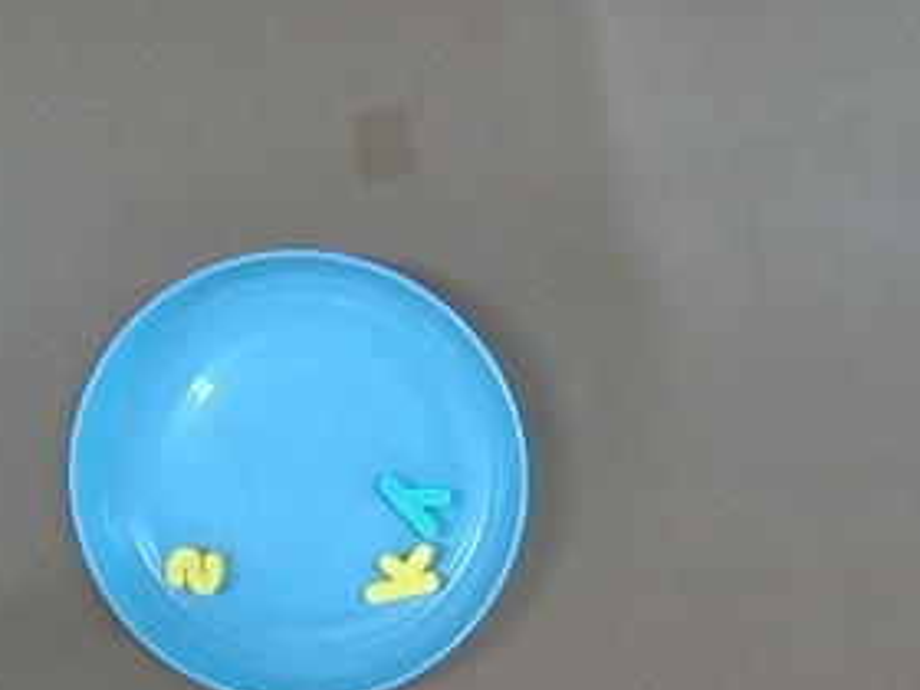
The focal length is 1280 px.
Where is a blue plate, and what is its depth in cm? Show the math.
Location: (294, 422)
Endpoints: (70, 478), (527, 478)
Size in the image = 527 - 70 = 457 px
Physical size ≈ 19.8 cm
Distance from the camera = focal length × physical size / size in the image = 1280 × 19.8 / 457 = 55.5 cm
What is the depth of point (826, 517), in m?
0.577
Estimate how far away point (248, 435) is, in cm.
56.8
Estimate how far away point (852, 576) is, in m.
0.580
